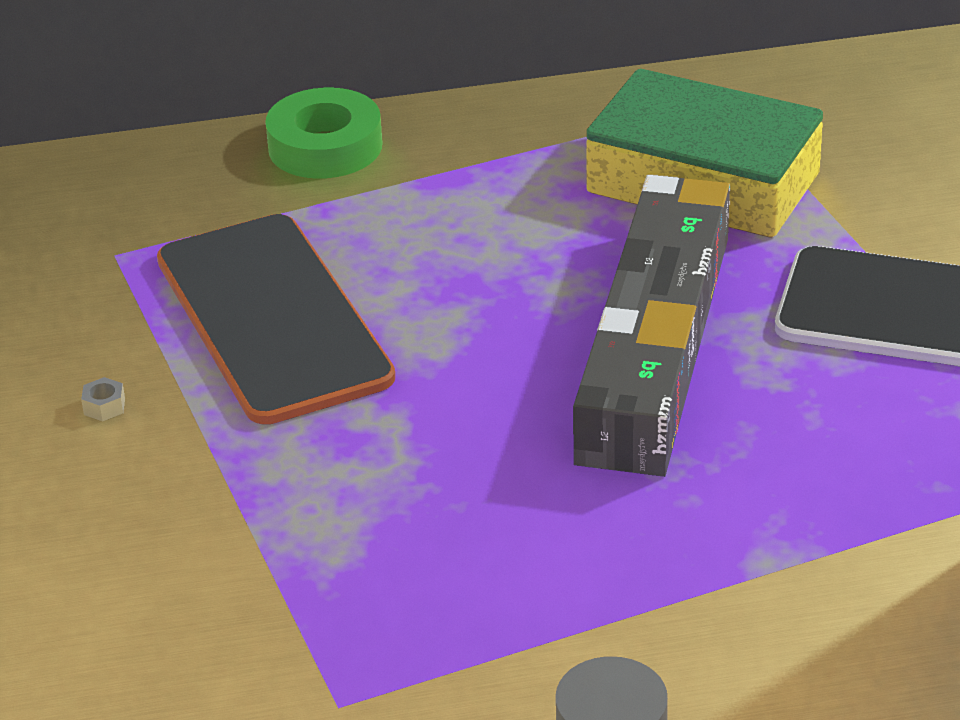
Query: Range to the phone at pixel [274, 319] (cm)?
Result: 124 centimeters.
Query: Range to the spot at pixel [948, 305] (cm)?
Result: 123 centimeters.
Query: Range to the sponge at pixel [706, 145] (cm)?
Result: 129 centimeters.
